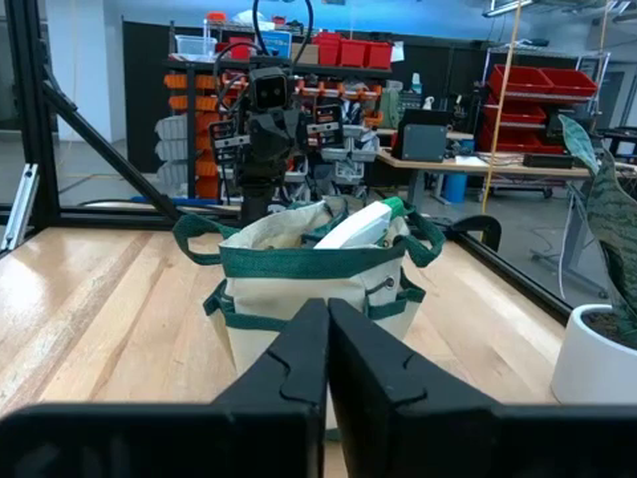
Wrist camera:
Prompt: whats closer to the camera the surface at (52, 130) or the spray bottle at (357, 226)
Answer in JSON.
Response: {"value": "spray bottle at (357, 226)"}

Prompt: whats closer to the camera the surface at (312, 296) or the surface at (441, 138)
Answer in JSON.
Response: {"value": "surface at (312, 296)"}

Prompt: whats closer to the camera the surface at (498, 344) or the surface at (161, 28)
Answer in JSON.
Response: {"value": "surface at (498, 344)"}

